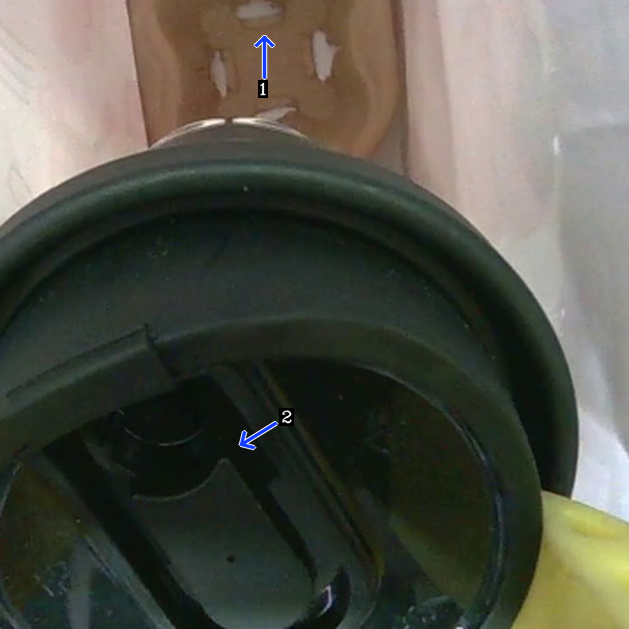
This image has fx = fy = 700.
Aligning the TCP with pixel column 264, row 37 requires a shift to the right.
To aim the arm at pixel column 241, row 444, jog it 0.0 in to the left and 0.9 in up.
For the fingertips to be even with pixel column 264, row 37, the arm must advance 10.8 in.
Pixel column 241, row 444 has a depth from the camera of 2.9 in.
